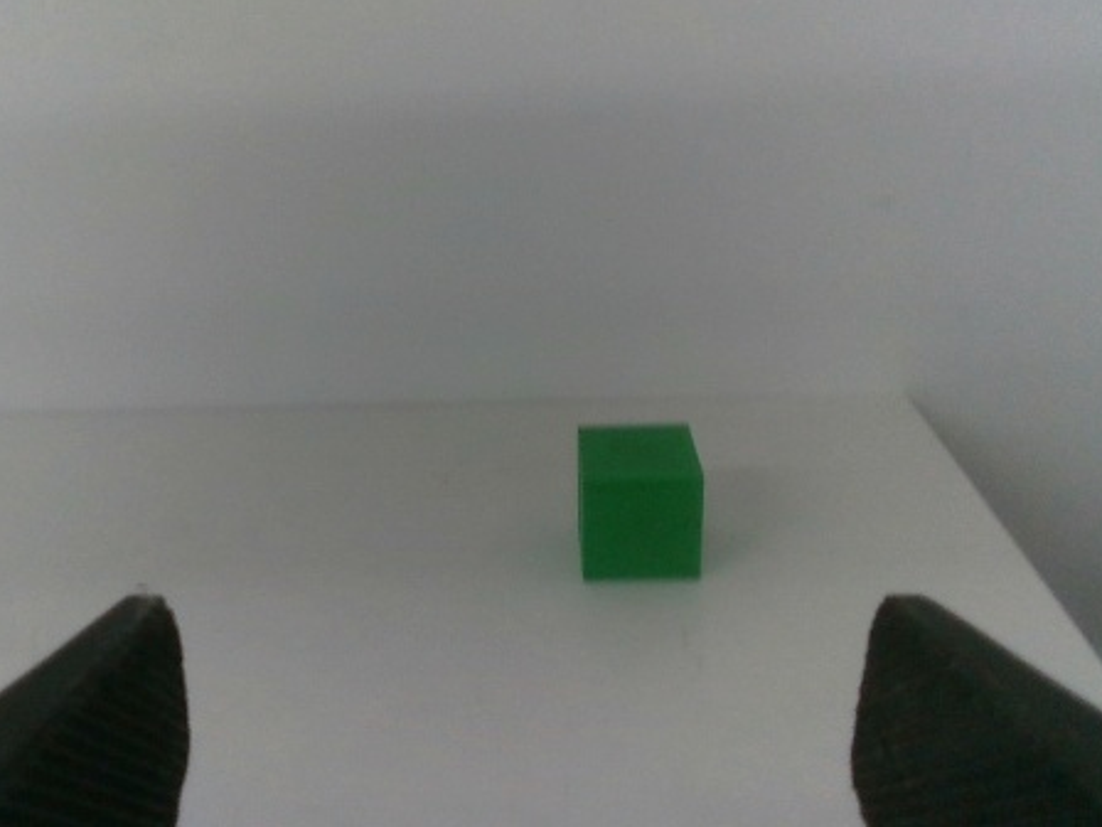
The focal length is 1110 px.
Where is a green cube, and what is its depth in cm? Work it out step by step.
Pixel: (638, 505)
Opposite edges: (640, 424), (640, 579)
Size in the image = 579 - 424 = 155 px
Physical size ~ 6.9 cm
Depth = focal length * physical size / size in the image = 1110 * 6.9 / 155 = 49.4 cm
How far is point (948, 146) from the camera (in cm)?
58.0
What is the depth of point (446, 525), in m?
0.524
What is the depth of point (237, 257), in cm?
61.9
